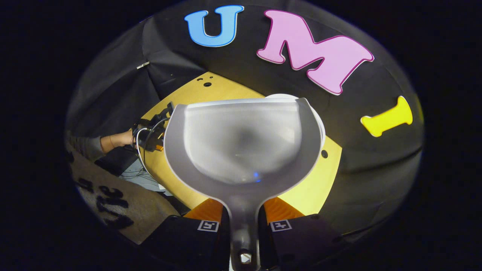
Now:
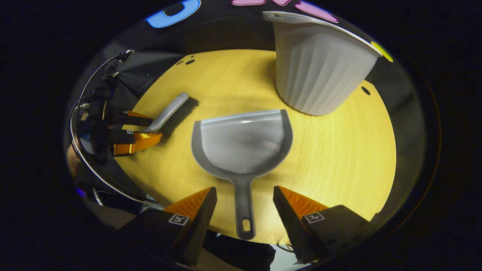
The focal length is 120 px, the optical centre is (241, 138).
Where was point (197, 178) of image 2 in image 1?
hidden
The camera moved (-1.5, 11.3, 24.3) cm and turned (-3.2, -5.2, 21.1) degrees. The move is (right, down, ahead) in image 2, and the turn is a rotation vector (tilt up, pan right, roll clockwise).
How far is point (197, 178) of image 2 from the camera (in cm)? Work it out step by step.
Same point in image 1: hidden, so can't triangulate
Estimated depth ≈ 23.3 cm
